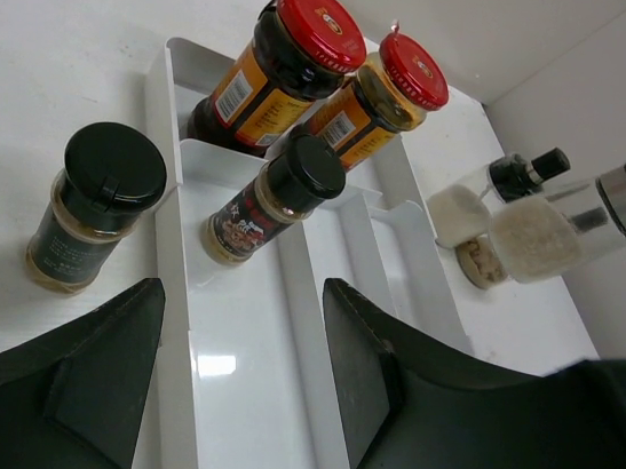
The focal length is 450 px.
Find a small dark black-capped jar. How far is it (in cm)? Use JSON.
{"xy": [306, 175], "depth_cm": 23.3}
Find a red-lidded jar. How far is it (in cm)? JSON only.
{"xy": [301, 54], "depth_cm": 25.6}
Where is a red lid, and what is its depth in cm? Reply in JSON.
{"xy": [318, 23], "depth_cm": 25.6}
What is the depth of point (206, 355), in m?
0.275
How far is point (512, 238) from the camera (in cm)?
36.1
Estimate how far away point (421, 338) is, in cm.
9.2
